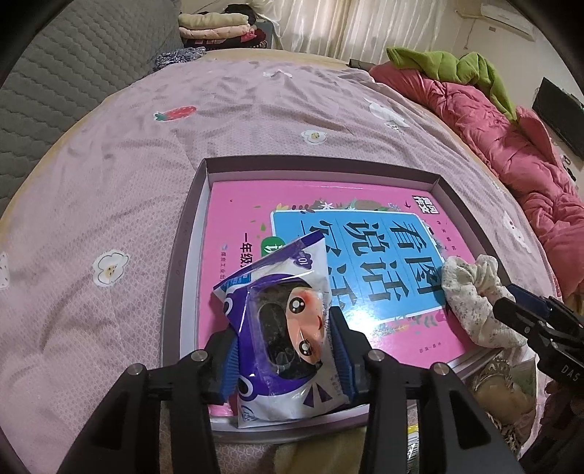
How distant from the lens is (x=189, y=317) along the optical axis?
0.427ft

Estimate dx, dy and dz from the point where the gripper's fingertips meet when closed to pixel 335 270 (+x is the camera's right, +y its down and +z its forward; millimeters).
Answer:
(35, -23, 39)

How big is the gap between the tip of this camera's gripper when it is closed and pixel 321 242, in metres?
0.048

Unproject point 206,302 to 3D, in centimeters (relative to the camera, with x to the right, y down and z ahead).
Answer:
(-5.7, 3.2, 14.2)

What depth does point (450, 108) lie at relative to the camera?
551 millimetres

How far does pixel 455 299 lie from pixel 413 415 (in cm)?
10.1

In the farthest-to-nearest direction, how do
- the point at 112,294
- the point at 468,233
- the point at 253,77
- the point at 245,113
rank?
the point at 253,77 → the point at 245,113 → the point at 468,233 → the point at 112,294

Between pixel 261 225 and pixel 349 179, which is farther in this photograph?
pixel 349 179

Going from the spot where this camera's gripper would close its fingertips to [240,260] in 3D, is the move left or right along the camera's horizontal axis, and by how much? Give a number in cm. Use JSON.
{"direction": "left", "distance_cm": 3.7}

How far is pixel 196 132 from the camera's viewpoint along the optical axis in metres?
0.259

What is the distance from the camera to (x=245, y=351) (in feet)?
0.307

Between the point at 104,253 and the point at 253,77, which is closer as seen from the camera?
the point at 104,253

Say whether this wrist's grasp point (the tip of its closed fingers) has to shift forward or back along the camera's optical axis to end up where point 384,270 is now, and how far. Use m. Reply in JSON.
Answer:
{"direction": "forward", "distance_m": 0.044}

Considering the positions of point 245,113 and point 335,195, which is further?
point 245,113

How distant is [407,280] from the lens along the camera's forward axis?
17.2cm

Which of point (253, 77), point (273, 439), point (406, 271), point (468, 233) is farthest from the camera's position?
point (253, 77)

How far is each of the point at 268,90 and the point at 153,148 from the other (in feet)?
0.903

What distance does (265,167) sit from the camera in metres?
0.216

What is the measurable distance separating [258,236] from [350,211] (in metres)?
0.095

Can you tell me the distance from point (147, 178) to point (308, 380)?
0.794 ft

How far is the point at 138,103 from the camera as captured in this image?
0.308 metres

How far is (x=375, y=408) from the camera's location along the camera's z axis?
0.050 meters

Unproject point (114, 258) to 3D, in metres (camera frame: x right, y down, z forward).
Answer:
(-0.144, 0.003, 0.143)

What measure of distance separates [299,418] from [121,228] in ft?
0.654

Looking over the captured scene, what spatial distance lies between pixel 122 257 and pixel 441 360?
267mm

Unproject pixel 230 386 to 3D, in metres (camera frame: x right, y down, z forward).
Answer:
(-0.023, 0.051, 0.074)

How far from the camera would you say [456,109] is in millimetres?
531
